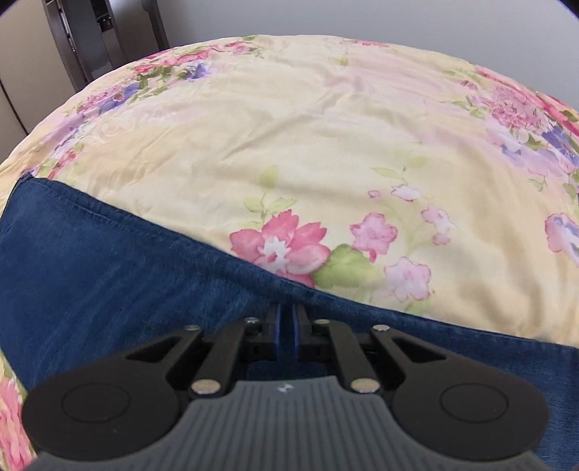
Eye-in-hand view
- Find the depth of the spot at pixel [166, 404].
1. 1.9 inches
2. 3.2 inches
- 1
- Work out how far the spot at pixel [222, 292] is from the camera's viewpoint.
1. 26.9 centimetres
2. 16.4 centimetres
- 2
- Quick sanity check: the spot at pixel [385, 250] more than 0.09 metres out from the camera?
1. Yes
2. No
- 1
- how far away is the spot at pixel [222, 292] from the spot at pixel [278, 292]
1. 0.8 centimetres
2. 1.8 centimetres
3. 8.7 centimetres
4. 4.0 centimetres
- 4
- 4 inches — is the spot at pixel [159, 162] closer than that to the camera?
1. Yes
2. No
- 2
